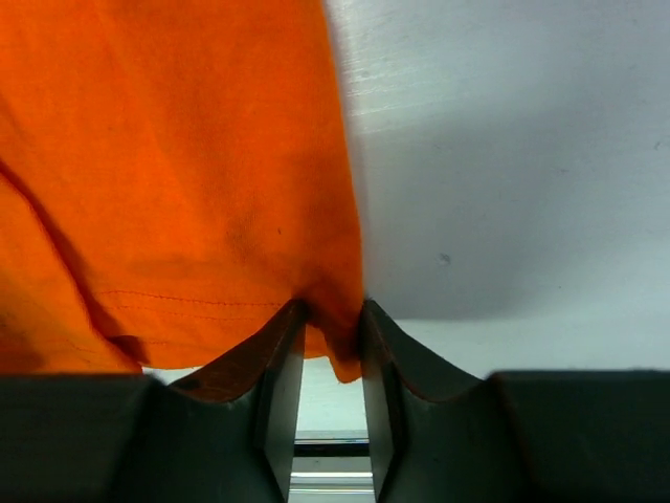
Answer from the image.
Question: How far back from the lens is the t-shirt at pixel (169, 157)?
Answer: Roughly 11.9 centimetres from the viewpoint.

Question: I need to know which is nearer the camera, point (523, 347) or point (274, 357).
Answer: Looks like point (274, 357).

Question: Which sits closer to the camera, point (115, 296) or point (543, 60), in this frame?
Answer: Pretty sure it's point (543, 60).

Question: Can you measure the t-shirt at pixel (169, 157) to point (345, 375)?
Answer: Estimated: 10.1 centimetres.

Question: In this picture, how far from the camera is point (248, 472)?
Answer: About 6.2 centimetres.

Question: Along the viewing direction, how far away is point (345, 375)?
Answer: Depth: 16.0 centimetres.

